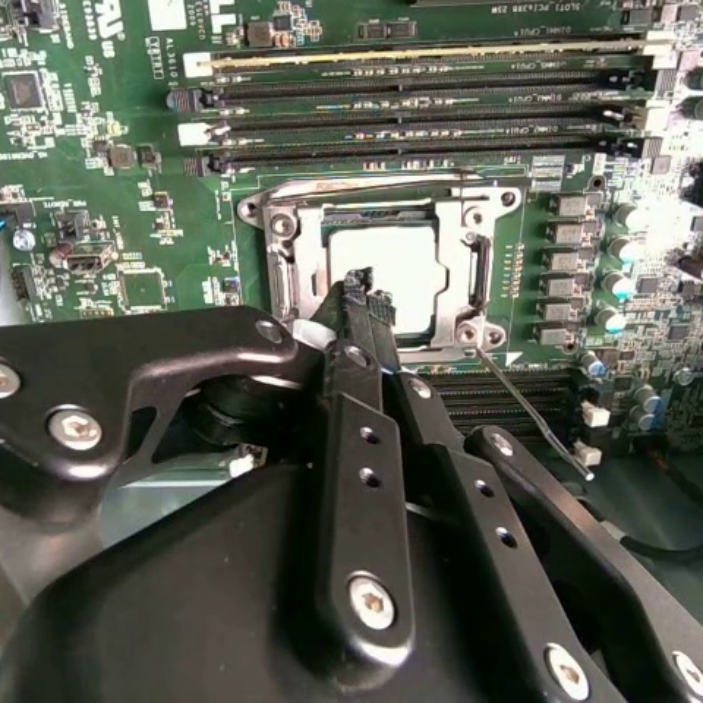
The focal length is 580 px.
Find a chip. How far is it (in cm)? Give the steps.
Position in the image: (22, 87)
Edge pixels: (5, 93), (42, 89)
Size in pixels = √((42 − 5)² + (93 − 89)²) = 37 px
Physical size ≈ 1.3 cm
Depth = focal length × physical size / size in pixels = 580 × 1.3 / 37 = 20.4 cm
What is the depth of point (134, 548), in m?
0.066
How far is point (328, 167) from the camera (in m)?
0.205
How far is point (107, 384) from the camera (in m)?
0.082
